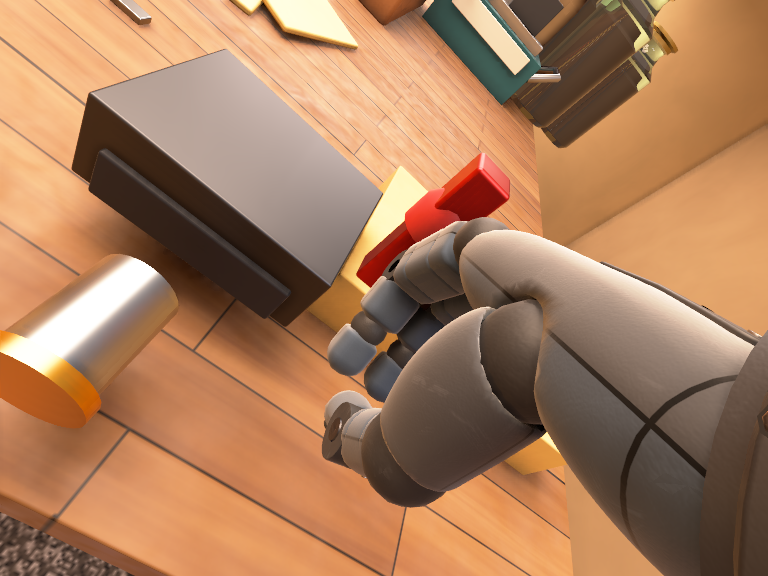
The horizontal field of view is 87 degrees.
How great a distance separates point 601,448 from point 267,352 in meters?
0.285

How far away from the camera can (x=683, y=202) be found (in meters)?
2.236

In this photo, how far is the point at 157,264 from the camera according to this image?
28.8 centimetres

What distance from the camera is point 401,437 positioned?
0.272 ft

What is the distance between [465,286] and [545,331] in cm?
3.6

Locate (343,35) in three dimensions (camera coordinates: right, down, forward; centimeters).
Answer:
(-7.0, -43.8, 69.8)

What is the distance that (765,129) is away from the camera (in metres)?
2.117

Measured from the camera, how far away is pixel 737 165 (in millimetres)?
2106

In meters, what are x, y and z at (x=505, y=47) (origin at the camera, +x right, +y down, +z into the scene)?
(0.359, -0.711, 1.190)

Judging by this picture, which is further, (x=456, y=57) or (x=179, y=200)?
(x=456, y=57)

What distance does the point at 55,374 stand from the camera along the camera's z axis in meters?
0.151

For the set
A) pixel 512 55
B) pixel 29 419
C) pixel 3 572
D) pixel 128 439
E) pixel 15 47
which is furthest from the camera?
pixel 512 55

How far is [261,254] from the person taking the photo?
0.798 ft

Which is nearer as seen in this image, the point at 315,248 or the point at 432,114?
the point at 315,248

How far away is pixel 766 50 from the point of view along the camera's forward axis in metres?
1.957

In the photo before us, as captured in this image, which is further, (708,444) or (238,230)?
(238,230)

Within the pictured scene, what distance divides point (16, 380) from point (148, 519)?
0.106 meters

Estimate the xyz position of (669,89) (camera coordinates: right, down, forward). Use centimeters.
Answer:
(152.4, -106.0, 214.8)

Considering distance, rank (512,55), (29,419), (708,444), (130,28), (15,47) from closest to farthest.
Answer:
1. (708,444)
2. (29,419)
3. (15,47)
4. (130,28)
5. (512,55)

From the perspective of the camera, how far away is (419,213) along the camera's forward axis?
16.8 centimetres

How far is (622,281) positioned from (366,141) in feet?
1.848

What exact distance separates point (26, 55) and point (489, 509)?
21.17 inches

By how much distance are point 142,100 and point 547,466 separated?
0.456m
